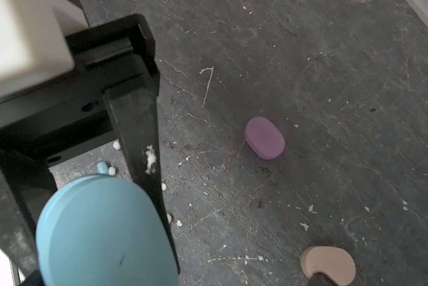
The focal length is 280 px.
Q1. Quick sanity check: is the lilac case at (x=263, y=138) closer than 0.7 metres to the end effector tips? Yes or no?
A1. yes

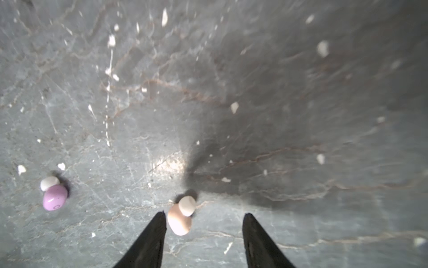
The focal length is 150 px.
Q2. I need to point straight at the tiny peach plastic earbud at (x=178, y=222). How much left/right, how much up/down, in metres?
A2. left: 0.021, down: 0.015

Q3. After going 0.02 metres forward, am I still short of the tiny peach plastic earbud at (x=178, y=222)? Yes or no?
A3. no

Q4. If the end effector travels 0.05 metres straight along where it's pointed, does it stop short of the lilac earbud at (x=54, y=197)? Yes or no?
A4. no

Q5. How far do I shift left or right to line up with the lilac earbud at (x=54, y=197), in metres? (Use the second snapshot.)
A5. left: 0.131

